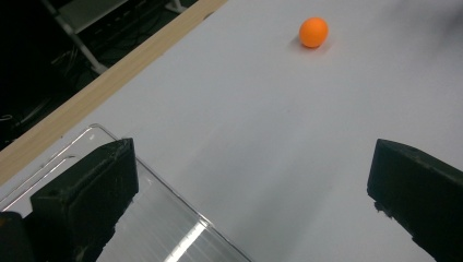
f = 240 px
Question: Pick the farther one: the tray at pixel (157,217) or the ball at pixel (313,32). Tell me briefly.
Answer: The ball is deeper.

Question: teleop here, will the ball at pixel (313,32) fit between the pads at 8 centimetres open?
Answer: Yes

